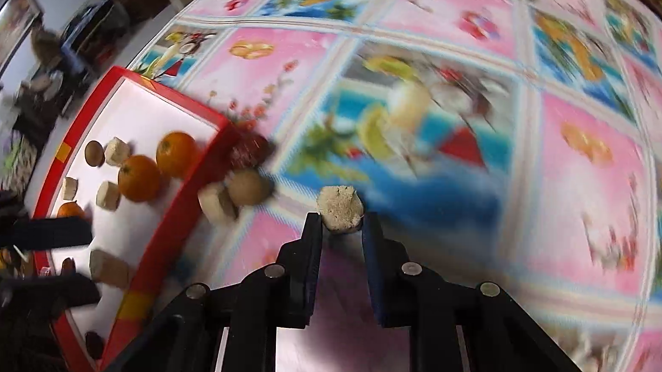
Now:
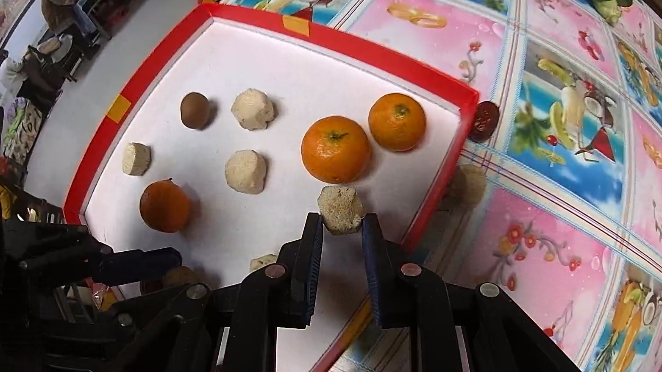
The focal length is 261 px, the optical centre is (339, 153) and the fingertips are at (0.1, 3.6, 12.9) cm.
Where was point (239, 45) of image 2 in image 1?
[130, 100]
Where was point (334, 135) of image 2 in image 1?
[125, 169]
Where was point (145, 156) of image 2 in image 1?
[73, 187]
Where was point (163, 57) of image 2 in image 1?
[91, 111]
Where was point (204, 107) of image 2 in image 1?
[99, 151]
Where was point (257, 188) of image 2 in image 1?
[110, 207]
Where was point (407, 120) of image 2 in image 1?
[168, 153]
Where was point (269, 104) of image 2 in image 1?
[123, 148]
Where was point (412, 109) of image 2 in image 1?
[174, 143]
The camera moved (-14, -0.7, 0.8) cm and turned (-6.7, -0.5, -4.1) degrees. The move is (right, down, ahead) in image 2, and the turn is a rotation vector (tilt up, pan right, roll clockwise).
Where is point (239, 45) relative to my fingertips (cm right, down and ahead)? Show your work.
Same point in image 1: (130, 100)
Lens distortion: too large to triangulate
Depth ≈ 20.9 cm
Right of the camera ≈ -9.1 cm
Down from the camera ≈ -9.8 cm
Offset = (right, down, depth) − fingertips = (-9.1, -9.8, 20.9) − (0.1, 3.6, 12.9) = (-9.2, -13.4, 8.0) cm
Between the fingers? no
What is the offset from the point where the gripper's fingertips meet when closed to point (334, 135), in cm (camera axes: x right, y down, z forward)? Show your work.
Same point in image 1: (125, 169)
Lens distortion: too large to triangulate
Depth ≈ 12.5 cm
Right of the camera = (x − centre x) × depth / focal length = (334 − 339) × 12.5 / 261 = -0.2 cm
Down from the camera = (y − centre y) × depth / focal length = (135 − 153) × 12.5 / 261 = -0.9 cm
Offset = (right, down, depth) − fingertips = (-0.2, -0.9, 12.5) − (0.1, 3.6, 12.9) = (-0.3, -4.5, -0.4) cm
Between the fingers? no
